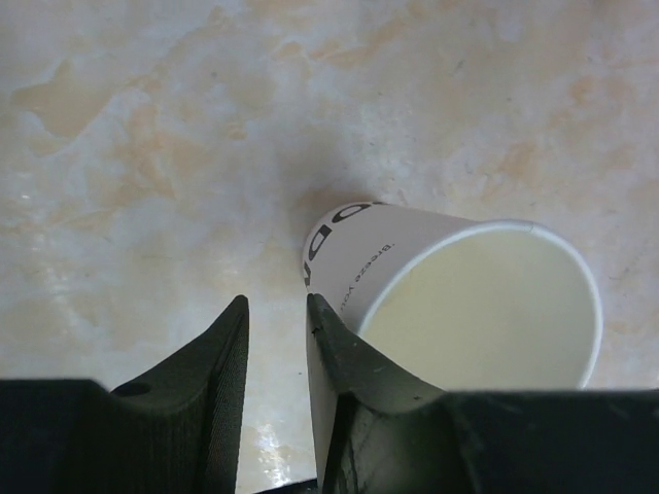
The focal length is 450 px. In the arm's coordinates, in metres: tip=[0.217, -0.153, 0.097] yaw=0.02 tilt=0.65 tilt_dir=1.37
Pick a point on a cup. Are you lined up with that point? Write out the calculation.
Cup: pixel (464, 293)
Going straight down, the gripper lands at: (250, 245)
Gap right in the picture ≈ 0.095 m
Gap up in the picture ≈ -0.016 m
Picture right, in the arm's axes = (cos(yaw), sin(yaw)) = (cos(0.02), sin(0.02)) = (1.000, 0.020)
Picture up, in the arm's axes = (-sin(yaw), cos(yaw)) = (-0.020, 1.000)
Move = gap right × picture right + gap up × picture up = 0.095 × (1.000, 0.020) + (-0.016) × (-0.020, 1.000) = (0.095, -0.014) m
Goal = tip + move = (0.217, -0.153) + (0.095, -0.014) = (0.312, -0.167) m
Length of the move = √(0.095² + (-0.014)²) = 0.096 m
Lined up (within 0.02 m)? 0.096 ≥ 0.02, so no
